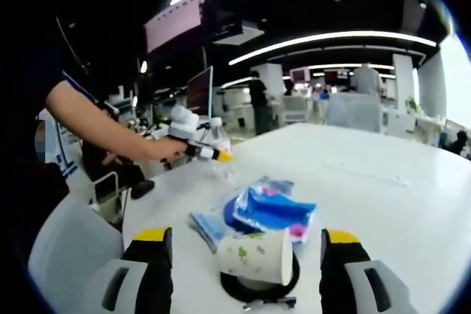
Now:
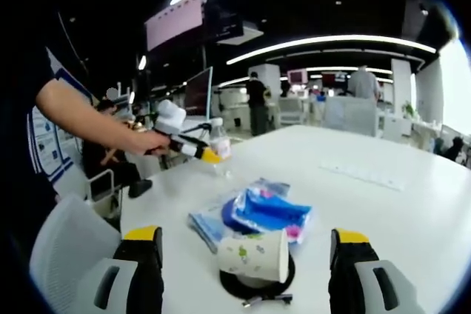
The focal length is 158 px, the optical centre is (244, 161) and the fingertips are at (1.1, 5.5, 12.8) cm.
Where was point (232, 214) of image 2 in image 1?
[234, 213]
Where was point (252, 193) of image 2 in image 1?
[254, 192]
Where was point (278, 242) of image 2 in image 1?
[281, 242]
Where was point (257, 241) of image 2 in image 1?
[258, 241]
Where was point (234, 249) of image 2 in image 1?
[234, 249]
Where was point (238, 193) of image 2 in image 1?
[241, 192]
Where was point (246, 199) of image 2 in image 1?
[249, 198]
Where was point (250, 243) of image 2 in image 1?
[251, 243]
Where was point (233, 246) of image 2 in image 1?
[233, 246]
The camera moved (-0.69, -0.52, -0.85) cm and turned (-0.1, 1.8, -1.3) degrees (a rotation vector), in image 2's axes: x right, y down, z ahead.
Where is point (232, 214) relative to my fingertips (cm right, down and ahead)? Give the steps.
Same point in image 1: (234, 213)
Lens distortion: small
With the camera's turn undone = (234, 213) rotated by (0.1, -1.8, 1.3) degrees = (228, 213)
Disparity in x = 228 - 232 = -4 px, too small to triangulate
Estimated depth ≈ 27.3 cm
Right of the camera ≈ -2.1 cm
Down from the camera ≈ 9.6 cm
From the fingertips = (right, down, depth) - fingertips = (-2.1, 9.6, 27.3) - (1.1, 5.5, 12.8) = (-3.2, 4.1, 14.5) cm
Between the fingers? no
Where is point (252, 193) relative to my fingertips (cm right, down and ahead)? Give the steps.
Same point in image 1: (254, 192)
Lens distortion: small
With the camera's turn undone = (254, 192) rotated by (0.1, -1.8, 1.3) degrees = (248, 192)
Disparity in x = 248 - 252 = -4 px, too small to triangulate
Estimated depth ≈ 29.8 cm
Right of the camera ≈ 1.5 cm
Down from the camera ≈ 6.3 cm
From the fingertips = (right, down, depth) - fingertips = (1.5, 6.3, 29.8) - (1.1, 5.5, 12.8) = (0.4, 0.8, 17.0) cm
Between the fingers? no
